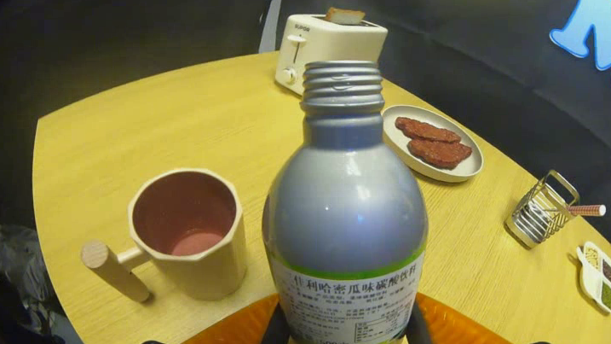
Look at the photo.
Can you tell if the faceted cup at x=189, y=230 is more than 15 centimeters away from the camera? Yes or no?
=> Yes.
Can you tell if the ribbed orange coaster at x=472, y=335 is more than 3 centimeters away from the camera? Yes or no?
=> Yes.
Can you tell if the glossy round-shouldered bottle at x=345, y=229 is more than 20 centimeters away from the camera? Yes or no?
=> No.
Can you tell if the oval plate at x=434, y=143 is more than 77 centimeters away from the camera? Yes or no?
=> No.
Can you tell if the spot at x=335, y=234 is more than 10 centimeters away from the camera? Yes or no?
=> No.
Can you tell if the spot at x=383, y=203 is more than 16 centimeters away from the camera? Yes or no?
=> No.
